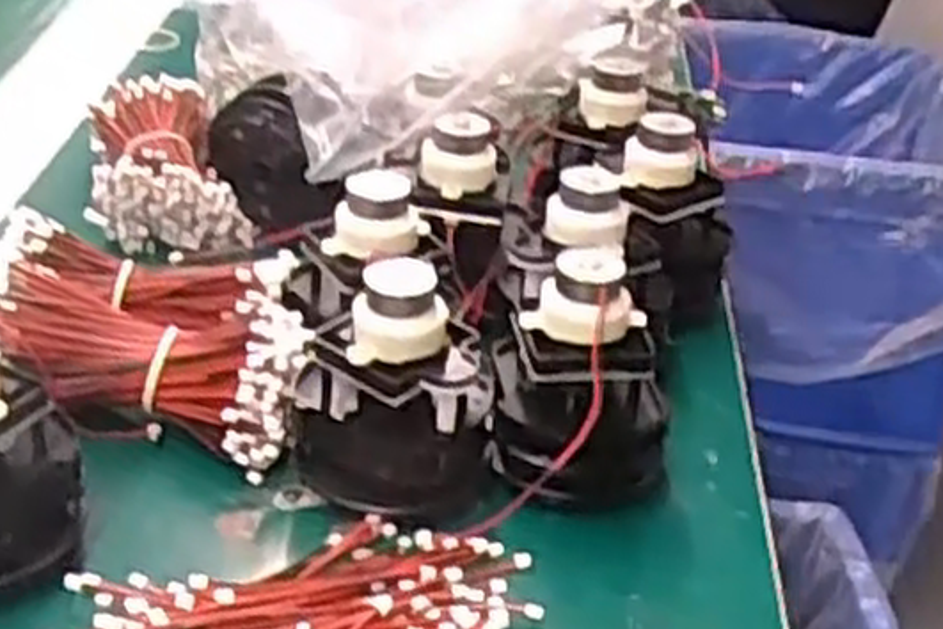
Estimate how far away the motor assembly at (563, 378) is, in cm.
49.9
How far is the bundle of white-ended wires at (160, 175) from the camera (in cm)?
67.9
